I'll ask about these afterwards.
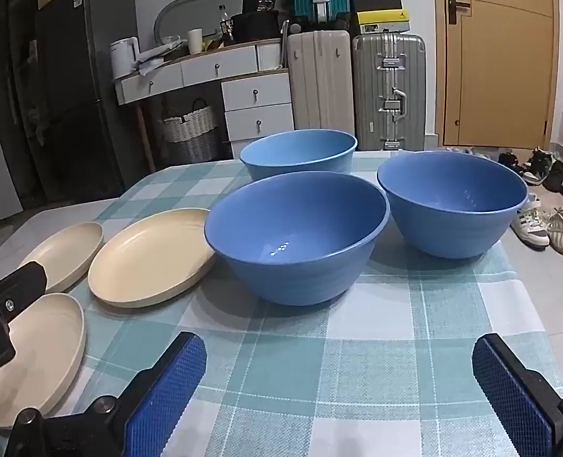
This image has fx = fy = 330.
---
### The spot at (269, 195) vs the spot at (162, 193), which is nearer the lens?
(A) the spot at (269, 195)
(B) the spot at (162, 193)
(A) the spot at (269, 195)

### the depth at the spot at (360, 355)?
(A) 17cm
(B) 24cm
(B) 24cm

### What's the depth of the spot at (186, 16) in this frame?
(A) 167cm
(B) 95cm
(A) 167cm

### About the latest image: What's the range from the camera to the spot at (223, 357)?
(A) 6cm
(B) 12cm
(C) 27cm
(C) 27cm

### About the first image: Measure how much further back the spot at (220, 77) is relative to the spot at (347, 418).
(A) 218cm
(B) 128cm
(B) 128cm

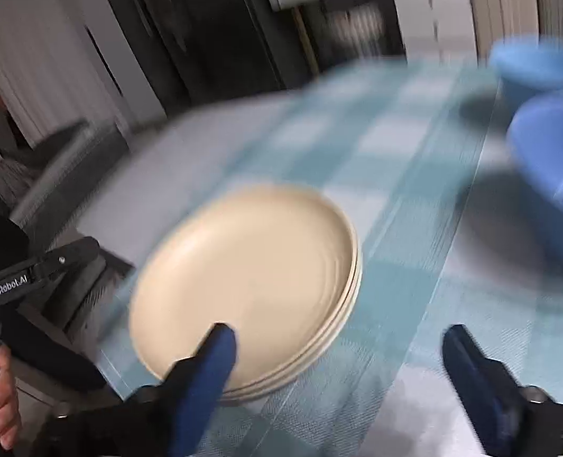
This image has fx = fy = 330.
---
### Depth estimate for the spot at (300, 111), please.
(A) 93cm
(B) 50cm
(B) 50cm

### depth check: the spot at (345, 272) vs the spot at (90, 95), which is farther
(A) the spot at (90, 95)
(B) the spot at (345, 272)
(A) the spot at (90, 95)

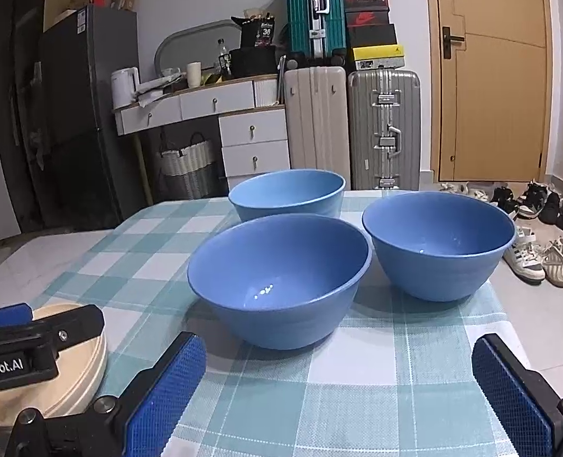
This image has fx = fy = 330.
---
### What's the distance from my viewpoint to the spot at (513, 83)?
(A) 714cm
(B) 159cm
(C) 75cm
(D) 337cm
(B) 159cm

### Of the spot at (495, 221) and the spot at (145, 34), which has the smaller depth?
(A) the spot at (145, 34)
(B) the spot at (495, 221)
(B) the spot at (495, 221)

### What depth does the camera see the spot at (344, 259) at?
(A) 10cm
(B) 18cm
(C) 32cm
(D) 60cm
(C) 32cm

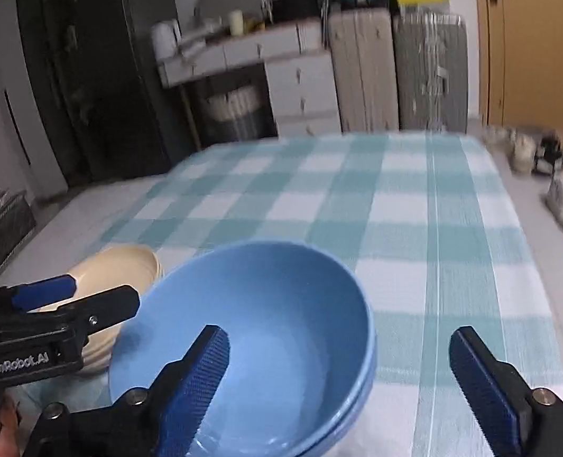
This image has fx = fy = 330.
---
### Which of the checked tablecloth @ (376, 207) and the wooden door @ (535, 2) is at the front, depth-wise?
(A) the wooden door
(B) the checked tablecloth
(B) the checked tablecloth

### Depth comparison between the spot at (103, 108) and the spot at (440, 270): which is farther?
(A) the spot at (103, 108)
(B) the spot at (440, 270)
(A) the spot at (103, 108)

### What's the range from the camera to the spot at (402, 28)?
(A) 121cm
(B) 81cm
(A) 121cm

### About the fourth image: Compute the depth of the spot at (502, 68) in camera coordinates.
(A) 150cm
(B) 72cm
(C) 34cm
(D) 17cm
(A) 150cm

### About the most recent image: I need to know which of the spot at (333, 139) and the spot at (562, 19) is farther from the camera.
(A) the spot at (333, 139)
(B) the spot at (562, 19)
(B) the spot at (562, 19)

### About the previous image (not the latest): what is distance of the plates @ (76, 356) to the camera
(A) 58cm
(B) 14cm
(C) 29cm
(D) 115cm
(C) 29cm

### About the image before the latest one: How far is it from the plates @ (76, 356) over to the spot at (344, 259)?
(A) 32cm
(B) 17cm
(A) 32cm

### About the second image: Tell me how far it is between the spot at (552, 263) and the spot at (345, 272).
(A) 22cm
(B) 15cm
(B) 15cm

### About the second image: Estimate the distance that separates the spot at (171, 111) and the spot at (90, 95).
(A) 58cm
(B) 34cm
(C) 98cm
(C) 98cm

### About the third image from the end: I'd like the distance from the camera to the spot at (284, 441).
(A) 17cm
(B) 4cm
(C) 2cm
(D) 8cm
(A) 17cm

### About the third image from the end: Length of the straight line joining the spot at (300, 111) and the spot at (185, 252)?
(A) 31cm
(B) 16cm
(A) 31cm

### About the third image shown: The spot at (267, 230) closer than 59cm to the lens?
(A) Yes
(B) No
(A) Yes

